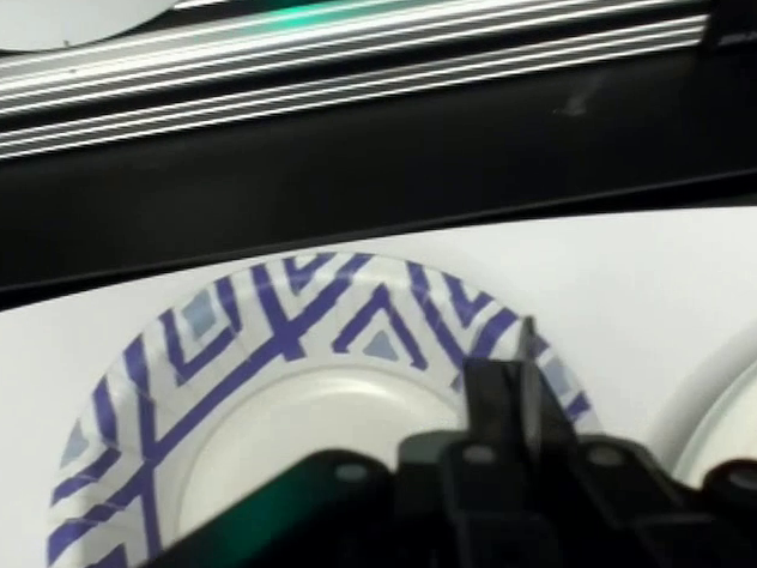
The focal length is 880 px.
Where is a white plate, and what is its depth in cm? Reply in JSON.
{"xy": [298, 364], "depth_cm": 27.3}
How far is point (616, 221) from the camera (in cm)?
29.2
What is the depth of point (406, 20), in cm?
28.7
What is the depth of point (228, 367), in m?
0.265
